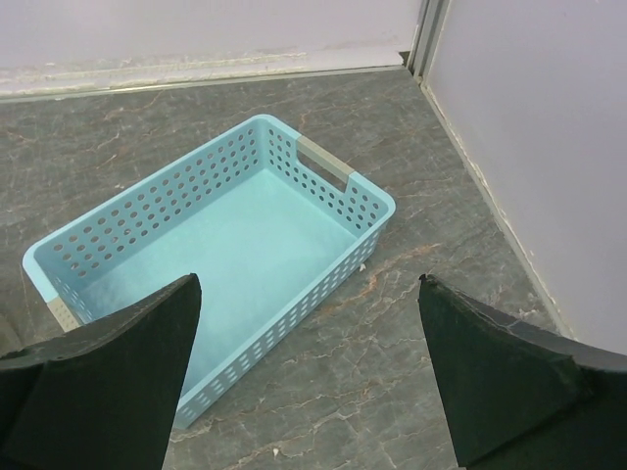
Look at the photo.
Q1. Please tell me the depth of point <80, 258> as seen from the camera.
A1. It's roughly 38.1cm from the lens.

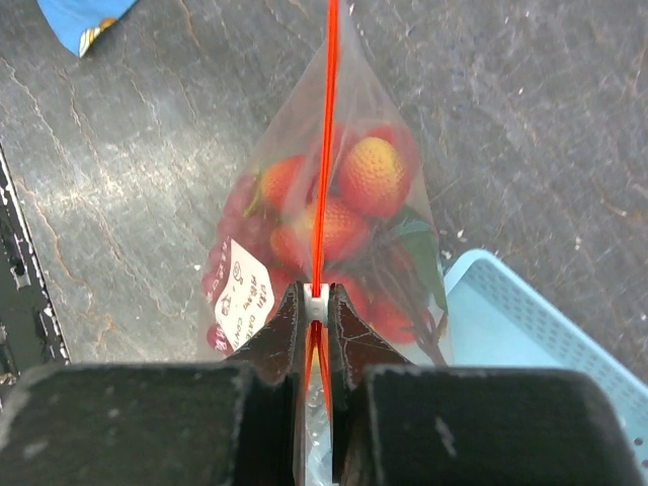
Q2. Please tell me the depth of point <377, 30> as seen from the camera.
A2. It's roughly 37.3cm from the lens.

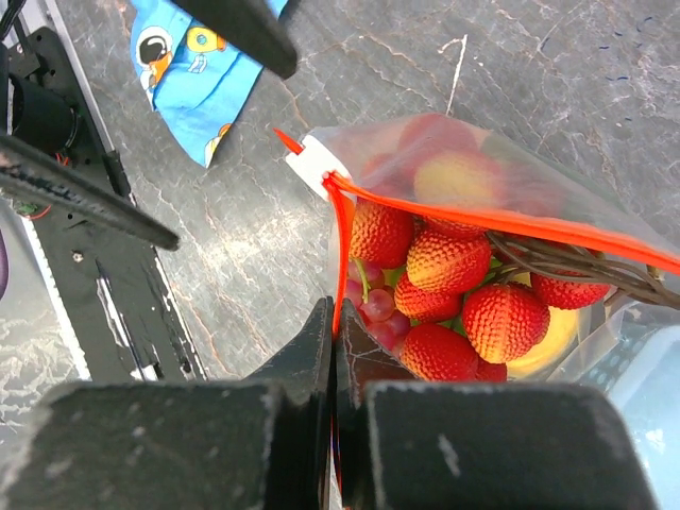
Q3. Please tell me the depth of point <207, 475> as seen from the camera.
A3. It's roughly 3.0cm from the lens.

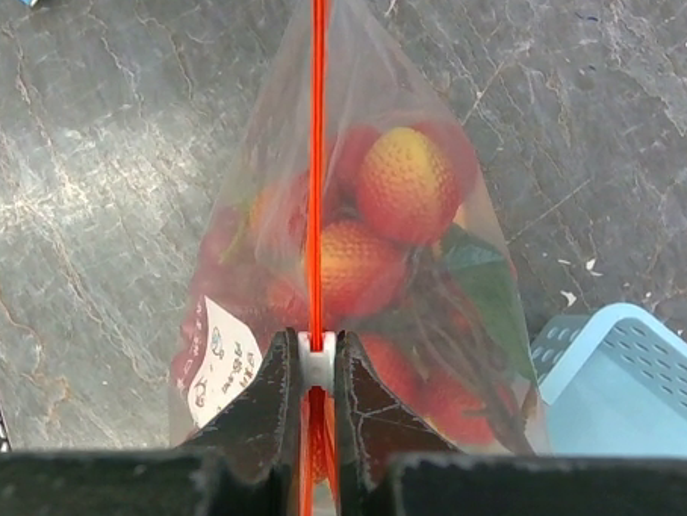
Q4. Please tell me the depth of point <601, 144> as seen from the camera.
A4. It's roughly 37.7cm from the lens.

